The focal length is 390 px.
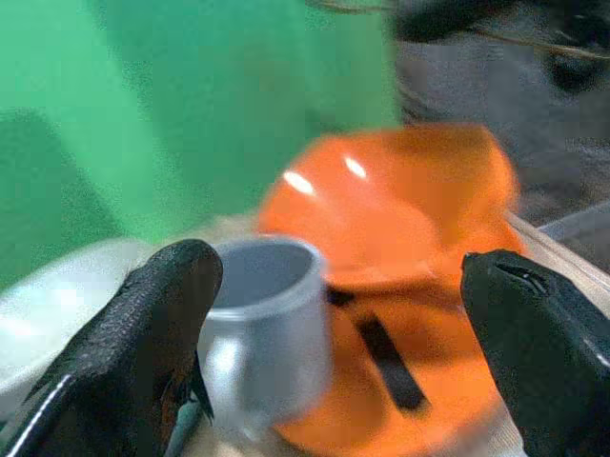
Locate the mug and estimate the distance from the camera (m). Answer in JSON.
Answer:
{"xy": [267, 324], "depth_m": 0.185}

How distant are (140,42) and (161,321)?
34.8 cm

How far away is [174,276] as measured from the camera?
76 millimetres

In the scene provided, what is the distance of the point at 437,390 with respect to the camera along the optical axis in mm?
222

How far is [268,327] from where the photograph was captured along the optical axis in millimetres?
186

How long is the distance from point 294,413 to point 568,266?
210mm

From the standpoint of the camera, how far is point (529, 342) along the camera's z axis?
73 millimetres

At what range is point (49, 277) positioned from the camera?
0.322 m

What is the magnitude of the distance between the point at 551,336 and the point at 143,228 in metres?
0.420

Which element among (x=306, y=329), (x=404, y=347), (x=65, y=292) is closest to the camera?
(x=306, y=329)

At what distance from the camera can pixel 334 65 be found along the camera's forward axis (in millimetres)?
383

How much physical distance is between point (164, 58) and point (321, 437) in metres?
0.332

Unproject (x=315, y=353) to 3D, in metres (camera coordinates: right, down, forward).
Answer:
(0.005, 0.066, 0.209)

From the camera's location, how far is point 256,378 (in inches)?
7.64

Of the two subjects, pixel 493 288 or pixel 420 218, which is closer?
pixel 493 288

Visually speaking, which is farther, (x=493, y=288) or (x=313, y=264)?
(x=313, y=264)

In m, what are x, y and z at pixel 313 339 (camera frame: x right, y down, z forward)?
(0.003, 0.057, 0.203)

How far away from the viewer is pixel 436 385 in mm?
226
